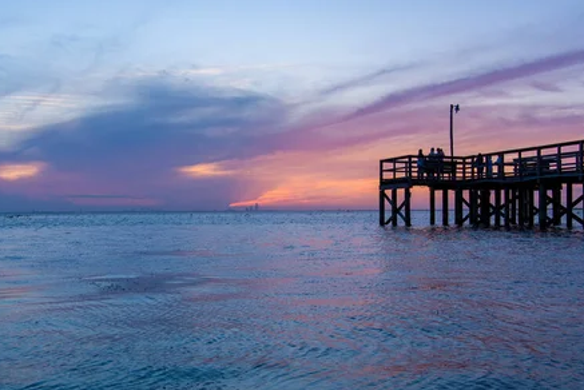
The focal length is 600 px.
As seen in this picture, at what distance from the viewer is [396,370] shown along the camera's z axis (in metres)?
6.01

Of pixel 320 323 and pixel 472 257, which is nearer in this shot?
pixel 320 323

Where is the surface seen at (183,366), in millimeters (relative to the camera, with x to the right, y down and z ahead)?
(-1151, 1833, 6390)

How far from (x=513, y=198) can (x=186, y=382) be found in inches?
1515

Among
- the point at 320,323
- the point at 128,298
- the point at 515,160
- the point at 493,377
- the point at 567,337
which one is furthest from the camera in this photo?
the point at 515,160

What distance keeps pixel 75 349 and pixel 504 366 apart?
4948 millimetres

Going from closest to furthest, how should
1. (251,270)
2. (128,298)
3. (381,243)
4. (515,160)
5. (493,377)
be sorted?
(493,377), (128,298), (251,270), (381,243), (515,160)

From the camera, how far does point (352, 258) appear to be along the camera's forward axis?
19.6 meters

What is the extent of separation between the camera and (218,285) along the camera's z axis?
43.6 ft

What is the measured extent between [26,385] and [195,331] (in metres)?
2.73

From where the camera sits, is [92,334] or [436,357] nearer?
[436,357]

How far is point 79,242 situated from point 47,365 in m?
27.0

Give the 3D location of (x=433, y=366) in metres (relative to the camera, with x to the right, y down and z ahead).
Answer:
(1.48, 1.79, 6.10)

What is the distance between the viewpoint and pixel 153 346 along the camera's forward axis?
24.1ft

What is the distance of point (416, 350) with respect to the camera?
681cm

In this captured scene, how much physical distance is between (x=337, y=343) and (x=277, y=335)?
94cm

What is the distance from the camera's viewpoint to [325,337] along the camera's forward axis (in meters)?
7.70

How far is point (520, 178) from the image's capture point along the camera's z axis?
35.1 m

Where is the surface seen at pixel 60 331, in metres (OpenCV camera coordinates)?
(-3.17, 1.89, 8.34)

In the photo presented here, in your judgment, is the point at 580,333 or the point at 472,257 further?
the point at 472,257

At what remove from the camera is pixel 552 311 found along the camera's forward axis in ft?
29.0

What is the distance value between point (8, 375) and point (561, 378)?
215 inches

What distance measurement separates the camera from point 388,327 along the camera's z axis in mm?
8189
